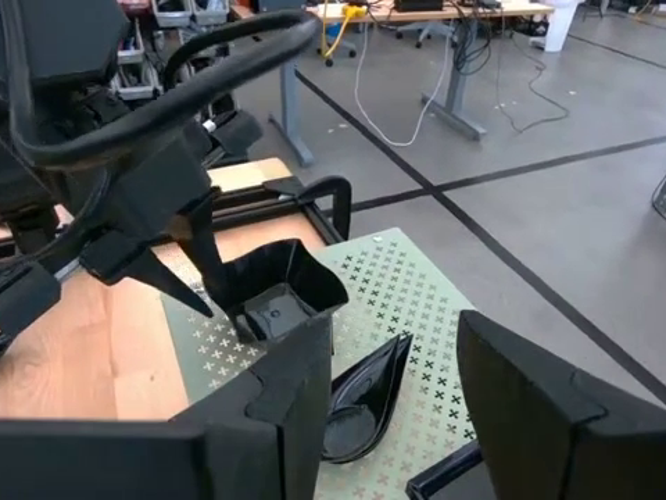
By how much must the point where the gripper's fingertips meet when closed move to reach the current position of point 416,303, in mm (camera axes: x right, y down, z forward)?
(56, 25, 265)

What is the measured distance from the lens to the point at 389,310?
366mm

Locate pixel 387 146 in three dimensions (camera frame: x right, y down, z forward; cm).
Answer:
(34.6, -64.6, 280.6)

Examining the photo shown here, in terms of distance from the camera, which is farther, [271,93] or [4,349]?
[271,93]

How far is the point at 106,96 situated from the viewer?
0.232 metres

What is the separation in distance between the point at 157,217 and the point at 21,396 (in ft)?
1.222

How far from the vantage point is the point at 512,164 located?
2.667 m

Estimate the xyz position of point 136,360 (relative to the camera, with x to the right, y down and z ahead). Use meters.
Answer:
(-0.216, 0.122, 0.499)

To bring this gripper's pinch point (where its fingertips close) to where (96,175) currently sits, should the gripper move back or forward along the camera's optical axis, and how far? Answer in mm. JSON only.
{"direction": "forward", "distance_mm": 102}

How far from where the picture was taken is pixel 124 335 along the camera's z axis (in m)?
0.524

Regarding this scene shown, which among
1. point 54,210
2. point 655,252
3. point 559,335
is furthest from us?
point 655,252

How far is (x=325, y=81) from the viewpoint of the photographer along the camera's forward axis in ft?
12.089

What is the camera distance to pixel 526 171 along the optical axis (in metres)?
2.597

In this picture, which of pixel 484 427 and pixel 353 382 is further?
pixel 353 382

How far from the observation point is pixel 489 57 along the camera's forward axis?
13.821ft

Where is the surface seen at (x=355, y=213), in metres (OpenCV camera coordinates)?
(0.116, -0.181, 2.227)

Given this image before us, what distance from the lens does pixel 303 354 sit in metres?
0.079

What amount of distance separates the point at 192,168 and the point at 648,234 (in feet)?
8.294

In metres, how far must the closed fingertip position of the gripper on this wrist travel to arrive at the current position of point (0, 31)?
0.172

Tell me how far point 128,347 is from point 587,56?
17.306 feet

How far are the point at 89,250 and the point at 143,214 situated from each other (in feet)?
0.179

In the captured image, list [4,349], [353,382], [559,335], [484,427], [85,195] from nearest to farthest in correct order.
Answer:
1. [484,427]
2. [85,195]
3. [353,382]
4. [4,349]
5. [559,335]

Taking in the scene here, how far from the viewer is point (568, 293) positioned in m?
1.813

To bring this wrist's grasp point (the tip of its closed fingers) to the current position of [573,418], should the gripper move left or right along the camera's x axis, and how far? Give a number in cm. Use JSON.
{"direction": "right", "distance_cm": 1.8}

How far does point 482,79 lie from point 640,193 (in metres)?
1.796

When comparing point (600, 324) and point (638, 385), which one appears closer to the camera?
point (638, 385)

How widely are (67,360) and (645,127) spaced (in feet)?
12.564
